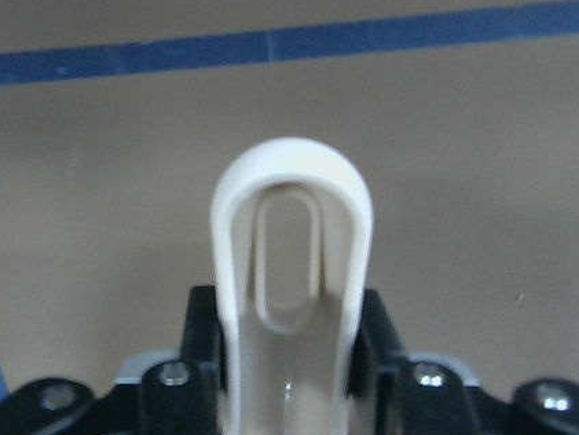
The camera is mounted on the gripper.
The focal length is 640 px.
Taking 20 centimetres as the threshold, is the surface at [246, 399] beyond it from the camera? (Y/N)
N
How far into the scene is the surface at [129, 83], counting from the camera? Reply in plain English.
Depth: 20.1 centimetres.
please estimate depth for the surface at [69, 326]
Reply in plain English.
Roughly 24.1 centimetres.
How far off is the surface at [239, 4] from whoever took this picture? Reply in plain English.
The depth is 19.0 centimetres.
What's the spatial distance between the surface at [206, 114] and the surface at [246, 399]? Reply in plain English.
Estimated: 9.2 centimetres.
